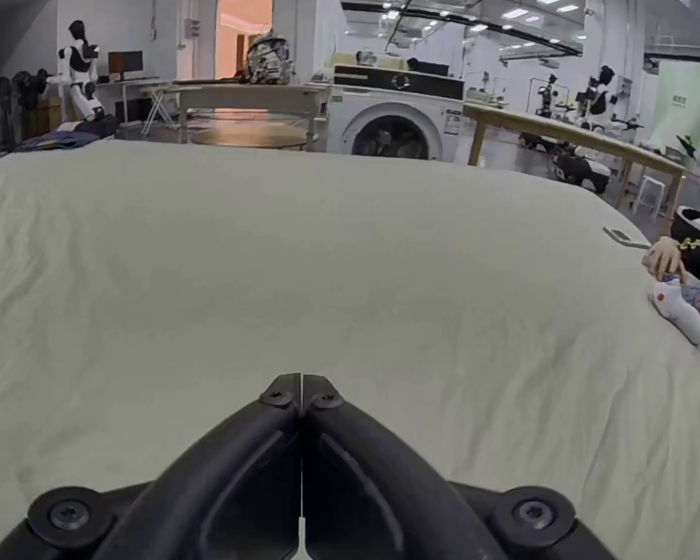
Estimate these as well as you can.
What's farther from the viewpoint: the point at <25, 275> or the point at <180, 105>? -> The point at <180, 105>.
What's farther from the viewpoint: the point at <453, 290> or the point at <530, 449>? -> The point at <453, 290>.
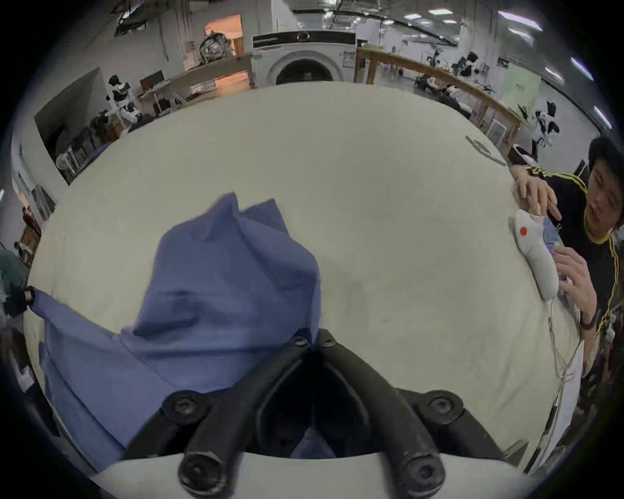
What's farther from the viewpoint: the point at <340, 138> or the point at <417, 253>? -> The point at <340, 138>.
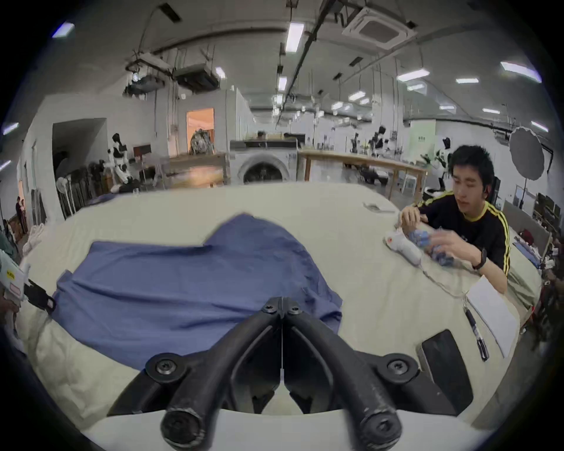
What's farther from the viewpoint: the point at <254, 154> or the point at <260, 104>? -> The point at <260, 104>.
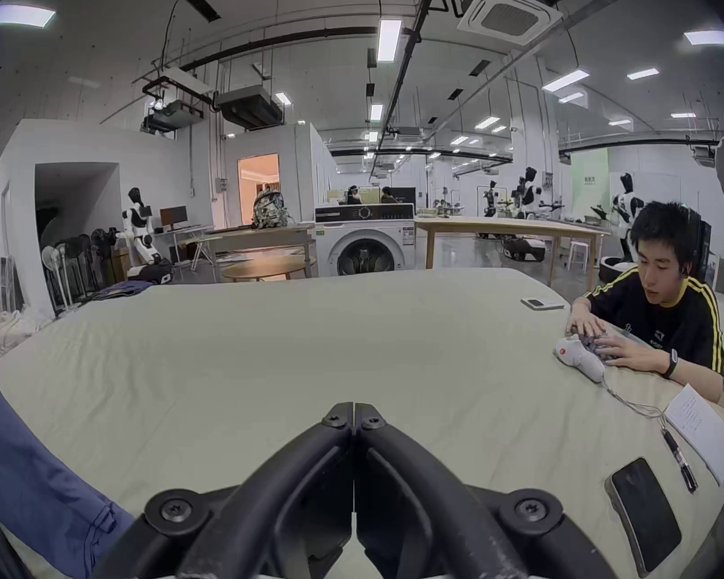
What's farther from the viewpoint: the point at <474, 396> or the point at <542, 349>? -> The point at <542, 349>.
